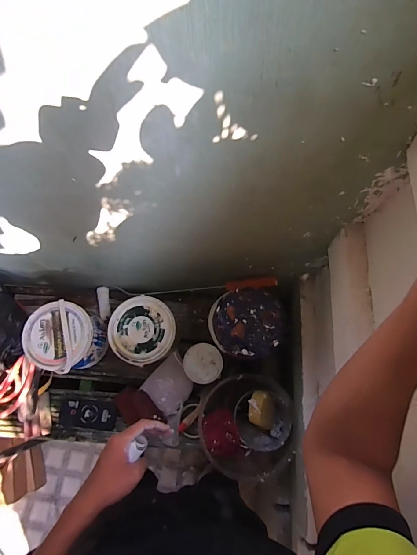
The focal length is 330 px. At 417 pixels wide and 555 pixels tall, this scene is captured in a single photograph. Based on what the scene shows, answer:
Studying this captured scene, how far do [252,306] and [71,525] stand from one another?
0.481 m

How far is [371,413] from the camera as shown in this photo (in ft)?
1.018

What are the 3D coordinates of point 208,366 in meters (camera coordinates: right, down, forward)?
(-0.001, 0.244, 0.898)

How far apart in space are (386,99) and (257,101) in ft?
0.466

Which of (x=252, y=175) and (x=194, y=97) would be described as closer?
(x=194, y=97)

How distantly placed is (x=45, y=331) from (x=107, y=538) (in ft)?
1.774

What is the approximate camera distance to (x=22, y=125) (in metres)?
0.440

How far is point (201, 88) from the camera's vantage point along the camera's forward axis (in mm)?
368

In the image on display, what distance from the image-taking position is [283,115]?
15.75 inches

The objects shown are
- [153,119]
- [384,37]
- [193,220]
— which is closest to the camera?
[384,37]

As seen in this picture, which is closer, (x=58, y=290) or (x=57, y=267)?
(x=57, y=267)

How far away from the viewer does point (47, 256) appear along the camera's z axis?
854 mm

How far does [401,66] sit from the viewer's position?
32.7 centimetres

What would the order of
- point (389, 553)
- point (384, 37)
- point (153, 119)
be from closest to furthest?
point (389, 553) → point (384, 37) → point (153, 119)

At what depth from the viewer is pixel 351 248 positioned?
0.599 m

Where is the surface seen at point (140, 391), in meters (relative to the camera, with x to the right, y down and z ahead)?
(-0.195, 0.326, 0.944)

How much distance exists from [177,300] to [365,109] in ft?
2.625

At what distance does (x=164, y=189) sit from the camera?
1.847ft

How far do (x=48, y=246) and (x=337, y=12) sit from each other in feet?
2.435

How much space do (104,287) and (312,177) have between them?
78.5 centimetres

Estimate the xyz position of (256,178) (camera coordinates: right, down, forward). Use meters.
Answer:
(0.078, -0.161, 0.536)

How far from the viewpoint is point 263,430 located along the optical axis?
898 mm
